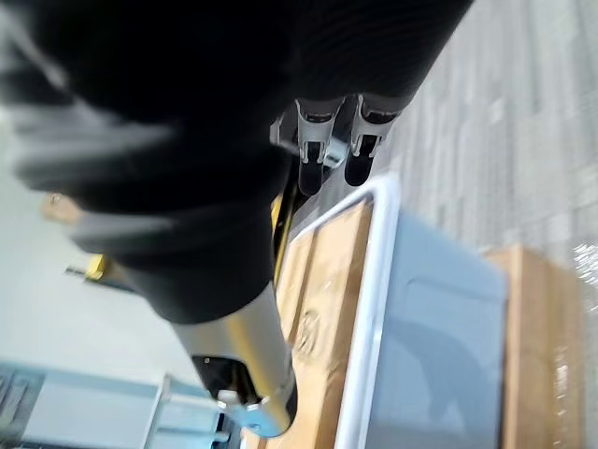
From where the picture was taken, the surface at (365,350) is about 14.9 inches away.
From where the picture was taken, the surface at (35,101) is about 1.7 inches away.
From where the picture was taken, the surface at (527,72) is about 29.5 inches away.
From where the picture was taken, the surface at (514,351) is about 18.7 inches away.
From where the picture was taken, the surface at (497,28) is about 34.9 inches away.
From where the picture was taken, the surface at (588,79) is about 23.4 inches away.
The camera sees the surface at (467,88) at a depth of 37.3 inches.
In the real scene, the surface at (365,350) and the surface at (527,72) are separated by 34.4 inches, point to point.
